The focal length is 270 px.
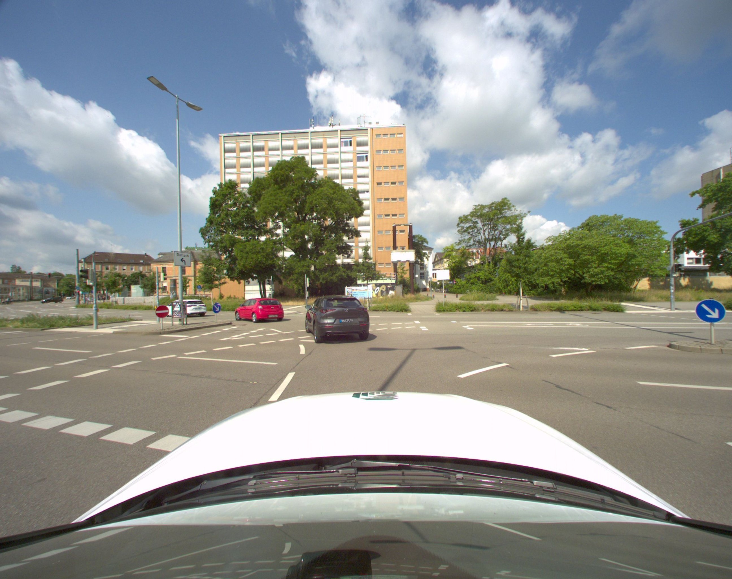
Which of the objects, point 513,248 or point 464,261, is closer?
point 513,248

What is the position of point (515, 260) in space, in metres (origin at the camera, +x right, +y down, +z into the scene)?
(10.95, -2.05, 20.75)

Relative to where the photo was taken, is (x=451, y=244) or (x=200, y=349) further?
(x=451, y=244)

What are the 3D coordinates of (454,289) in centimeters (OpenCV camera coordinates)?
(1731, 24, 5655)

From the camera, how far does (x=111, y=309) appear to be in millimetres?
40271

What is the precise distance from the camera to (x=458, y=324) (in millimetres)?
13060

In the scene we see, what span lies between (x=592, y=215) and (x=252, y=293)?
50.1m

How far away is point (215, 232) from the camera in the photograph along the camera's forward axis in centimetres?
3383

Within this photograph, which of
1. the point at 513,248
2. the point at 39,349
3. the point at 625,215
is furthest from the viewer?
the point at 625,215

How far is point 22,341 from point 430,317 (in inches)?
744

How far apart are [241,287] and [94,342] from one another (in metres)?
42.5

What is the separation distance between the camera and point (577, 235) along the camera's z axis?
80.4ft

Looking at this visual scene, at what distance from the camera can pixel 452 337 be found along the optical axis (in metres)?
9.17

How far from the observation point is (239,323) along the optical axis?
627 inches

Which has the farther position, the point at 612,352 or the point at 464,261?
the point at 464,261

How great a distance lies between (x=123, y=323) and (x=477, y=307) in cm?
2470

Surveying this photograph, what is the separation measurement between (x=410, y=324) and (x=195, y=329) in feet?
34.5

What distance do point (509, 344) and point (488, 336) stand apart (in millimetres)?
1790

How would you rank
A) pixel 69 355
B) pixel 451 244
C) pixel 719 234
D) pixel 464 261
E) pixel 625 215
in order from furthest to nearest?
1. pixel 451 244
2. pixel 464 261
3. pixel 719 234
4. pixel 625 215
5. pixel 69 355

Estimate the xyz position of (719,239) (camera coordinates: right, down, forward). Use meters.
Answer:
(34.07, -4.63, 26.78)

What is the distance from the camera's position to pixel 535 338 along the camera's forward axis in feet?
28.6

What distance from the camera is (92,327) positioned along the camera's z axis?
15.8 m

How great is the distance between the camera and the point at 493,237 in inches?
1958
